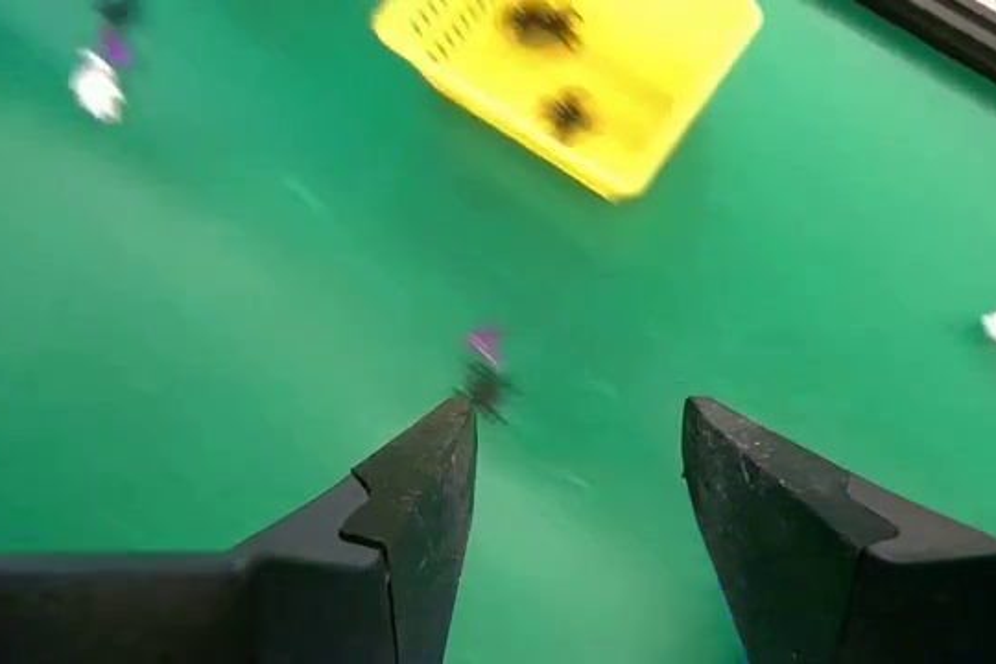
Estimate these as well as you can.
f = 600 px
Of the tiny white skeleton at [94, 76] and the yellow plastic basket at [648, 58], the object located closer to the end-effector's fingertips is the yellow plastic basket.
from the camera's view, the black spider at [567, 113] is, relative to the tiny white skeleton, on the right.
